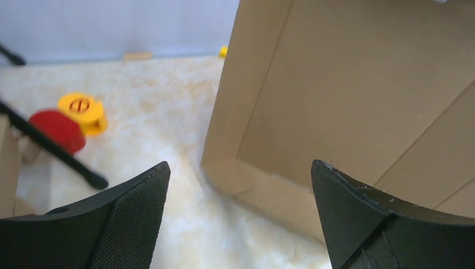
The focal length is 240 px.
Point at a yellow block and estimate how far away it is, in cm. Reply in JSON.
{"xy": [78, 106], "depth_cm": 32.7}
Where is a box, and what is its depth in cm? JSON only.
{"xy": [347, 89], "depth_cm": 25.5}
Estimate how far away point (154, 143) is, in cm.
35.4
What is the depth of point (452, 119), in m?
0.229
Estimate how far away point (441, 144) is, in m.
0.243
